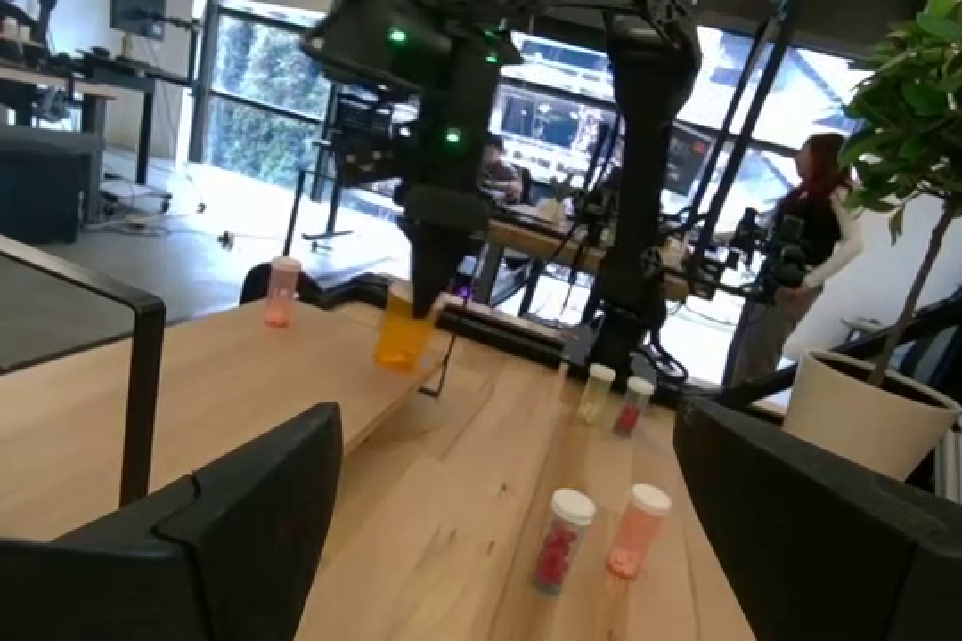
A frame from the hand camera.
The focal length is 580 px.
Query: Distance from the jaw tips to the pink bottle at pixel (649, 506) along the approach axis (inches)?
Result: About 8.7 inches along the axis.
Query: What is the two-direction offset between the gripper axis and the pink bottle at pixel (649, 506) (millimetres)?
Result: Shift 118 millimetres right and 187 millimetres down.
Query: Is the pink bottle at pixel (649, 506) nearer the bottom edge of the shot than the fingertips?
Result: Yes.
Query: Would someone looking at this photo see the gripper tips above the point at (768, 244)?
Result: No.
